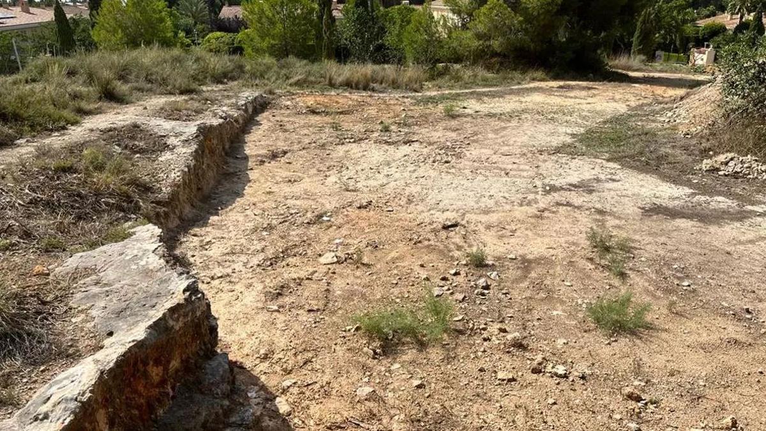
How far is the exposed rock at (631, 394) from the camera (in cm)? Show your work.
Endpoints: (623, 388), (640, 402)
Actual size ≈ 12.7 cm
Size in pixels = √((640 - 623)² + (402 - 388)²) = 22 px
Focal length ≈ 540 px
Depth = focal length × actual size / size in pixels = 540 × 12.7 / 22 = 311.7 cm
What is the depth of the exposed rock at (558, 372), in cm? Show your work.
Endpoints: (545, 368), (569, 373)
Actual size ≈ 15.2 cm
Size in pixels = √((569 - 545)² + (373 - 368)²) = 25 px
Depth = focal length × actual size / size in pixels = 540 × 15.2 / 25 = 328.3 cm
